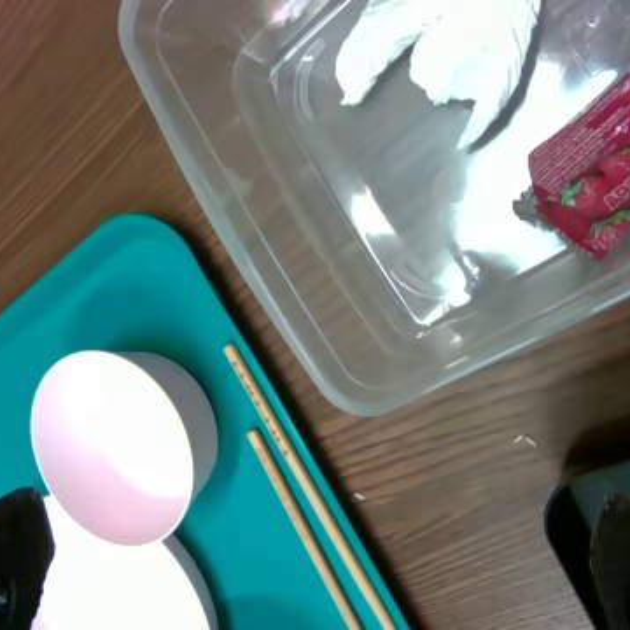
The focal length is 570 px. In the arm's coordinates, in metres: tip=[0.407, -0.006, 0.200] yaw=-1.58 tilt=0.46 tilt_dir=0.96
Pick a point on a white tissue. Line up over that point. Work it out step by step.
White tissue: pixel (469, 35)
Where the gripper would land: (438, 365)
Error right in the picture: about -0.006 m (as if seen from straight overhead; perspective puts the point's pixel right of the landing spot)
Error up in the picture: about 0.125 m
Picture right, in the arm's axes = (cos(yaw), sin(yaw)) = (cos(-1.58), sin(-1.58)) = (-0.009, -1.000)
Picture up, in the arm's axes = (-sin(yaw), cos(yaw)) = (1.000, -0.009)
Move = error right * picture right + error up * picture up = -0.006 * (-0.009, -1.000) + 0.125 * (1.000, -0.009) = (0.125, 0.005) m
New position = tip + move = (0.407, -0.006) + (0.125, 0.005) = (0.532, -0.001) m
Length of the move = sqrt(0.125^2 + 0.005^2) = 0.125 m
Lined up already (within 0.02 m)? 0.125 >= 0.02, so no
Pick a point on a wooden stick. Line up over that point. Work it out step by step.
Wooden stick: pixel (272, 420)
Where the gripper would land: (438, 365)
Error right in the picture: about -0.111 m
Error up in the picture: about -0.069 m
Picture right, in the arm's axes = (cos(yaw), sin(yaw)) = (cos(-1.58), sin(-1.58)) = (-0.009, -1.000)
Picture up, in the arm's axes = (-sin(yaw), cos(yaw)) = (1.000, -0.009)
Move = error right * picture right + error up * picture up = -0.111 * (-0.009, -1.000) + (-0.069) * (1.000, -0.009) = (-0.068, 0.112) m
New position = tip + move = (0.407, -0.006) + (-0.068, 0.112) = (0.339, 0.106) m
Length of the move = sqrt((-0.068)^2 + 0.112^2) = 0.131 m
Lined up already (within 0.02 m)? 0.131 >= 0.02, so no
